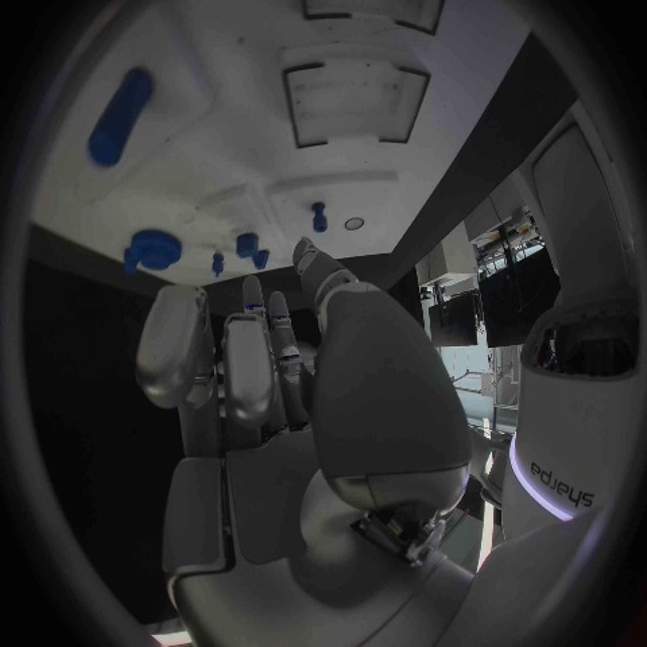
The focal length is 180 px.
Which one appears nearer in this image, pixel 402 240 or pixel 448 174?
pixel 448 174

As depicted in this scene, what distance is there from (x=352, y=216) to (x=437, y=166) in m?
0.093

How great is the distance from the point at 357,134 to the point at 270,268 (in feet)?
0.704

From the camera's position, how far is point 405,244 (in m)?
0.272

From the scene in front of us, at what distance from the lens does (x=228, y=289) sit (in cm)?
33.3

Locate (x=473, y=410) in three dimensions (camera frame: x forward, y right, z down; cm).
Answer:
(273.8, 316.5, 144.5)

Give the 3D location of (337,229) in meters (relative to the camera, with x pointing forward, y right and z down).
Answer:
(0.199, 0.022, -0.085)

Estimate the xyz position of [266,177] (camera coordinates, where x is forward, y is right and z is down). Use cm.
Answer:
(12.0, -4.1, -9.0)

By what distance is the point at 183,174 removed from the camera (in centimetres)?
9.3

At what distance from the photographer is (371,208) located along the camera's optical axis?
16.5cm

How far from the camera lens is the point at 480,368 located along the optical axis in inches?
104.96

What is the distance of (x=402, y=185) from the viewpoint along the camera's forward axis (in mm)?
142

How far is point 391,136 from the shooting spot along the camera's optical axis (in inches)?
3.08

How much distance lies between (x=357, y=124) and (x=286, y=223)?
0.113 meters

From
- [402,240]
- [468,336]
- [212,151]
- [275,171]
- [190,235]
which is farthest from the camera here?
[468,336]

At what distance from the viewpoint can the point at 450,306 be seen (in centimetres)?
145.5

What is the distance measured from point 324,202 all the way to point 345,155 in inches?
1.71

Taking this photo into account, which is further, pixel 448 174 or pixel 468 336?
pixel 468 336

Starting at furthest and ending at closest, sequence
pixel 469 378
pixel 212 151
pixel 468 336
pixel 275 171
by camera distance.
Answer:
pixel 469 378
pixel 468 336
pixel 275 171
pixel 212 151

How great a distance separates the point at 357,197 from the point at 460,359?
422.0 centimetres

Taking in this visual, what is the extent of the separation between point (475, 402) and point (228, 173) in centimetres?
440.3

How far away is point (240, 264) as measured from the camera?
248 millimetres

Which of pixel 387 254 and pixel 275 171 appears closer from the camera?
pixel 275 171
